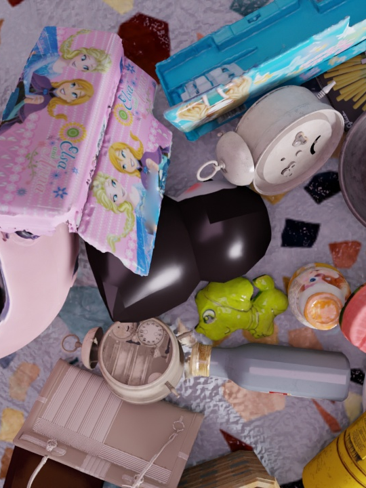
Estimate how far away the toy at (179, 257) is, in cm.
62.1
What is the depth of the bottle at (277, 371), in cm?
65.3
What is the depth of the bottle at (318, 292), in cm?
61.9
